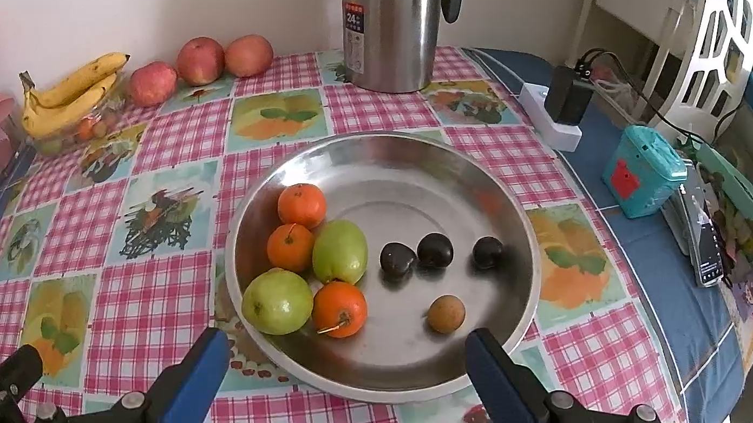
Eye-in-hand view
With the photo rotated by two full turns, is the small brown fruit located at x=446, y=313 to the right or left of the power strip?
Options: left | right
left
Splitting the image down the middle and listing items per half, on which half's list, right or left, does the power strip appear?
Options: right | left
right
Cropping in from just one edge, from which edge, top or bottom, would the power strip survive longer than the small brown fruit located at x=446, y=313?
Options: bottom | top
bottom
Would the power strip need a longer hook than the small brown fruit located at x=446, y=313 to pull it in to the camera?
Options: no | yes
yes
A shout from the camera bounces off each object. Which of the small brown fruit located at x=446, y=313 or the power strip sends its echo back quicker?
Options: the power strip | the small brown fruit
the small brown fruit
